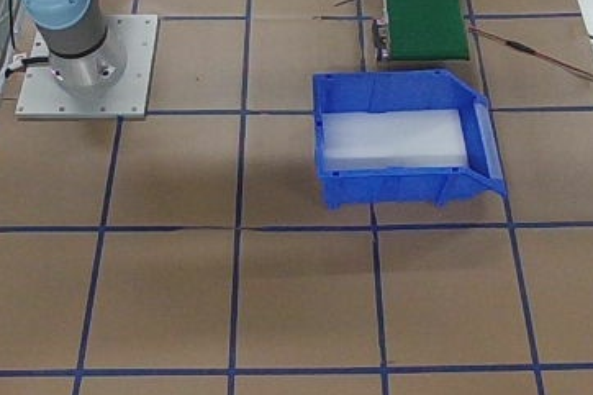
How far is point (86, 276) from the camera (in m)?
1.02
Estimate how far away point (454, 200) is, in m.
1.08
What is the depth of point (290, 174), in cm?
111.4
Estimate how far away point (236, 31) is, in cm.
127.9
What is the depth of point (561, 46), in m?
1.25
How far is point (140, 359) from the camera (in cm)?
95.6
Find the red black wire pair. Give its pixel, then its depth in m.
(516, 46), 1.255 m
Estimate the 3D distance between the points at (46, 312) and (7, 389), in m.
0.12
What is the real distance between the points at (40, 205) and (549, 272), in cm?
89.6
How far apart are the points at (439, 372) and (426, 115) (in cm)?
45.5
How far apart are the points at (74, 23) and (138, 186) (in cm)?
30.8
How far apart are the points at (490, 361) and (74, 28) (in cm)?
88.9
